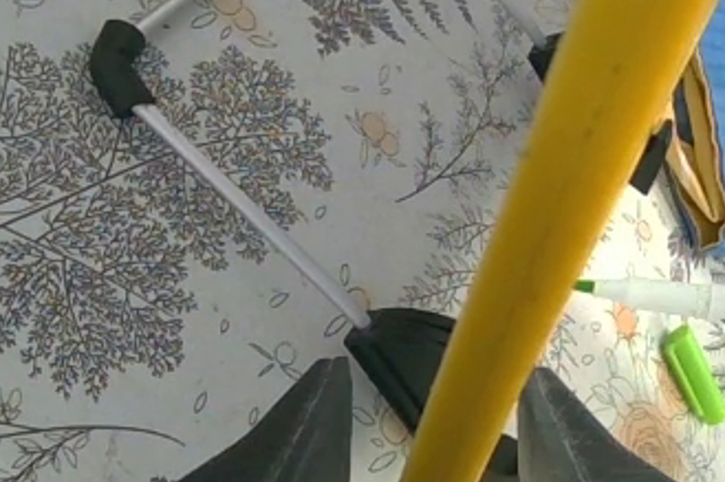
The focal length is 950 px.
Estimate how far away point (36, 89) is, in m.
0.223
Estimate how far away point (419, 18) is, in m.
0.335
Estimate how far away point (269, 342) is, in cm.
25.1
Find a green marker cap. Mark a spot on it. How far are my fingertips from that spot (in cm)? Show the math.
Where the fingertips would meet: pixel (438, 381), depth ≈ 14.9 cm
Green marker cap: pixel (684, 355), depth ≈ 38.4 cm
Ahead = object depth - fingertip depth = 38.4 - 14.9 = 23.5 cm
Right of the fingertips ≈ 9.6 cm
Down from the fingertips ≈ 1.9 cm
Straight-line distance = √(ahead² + right² + down²) = √(23.5² + 9.6² + 1.9²) = 25.5 cm
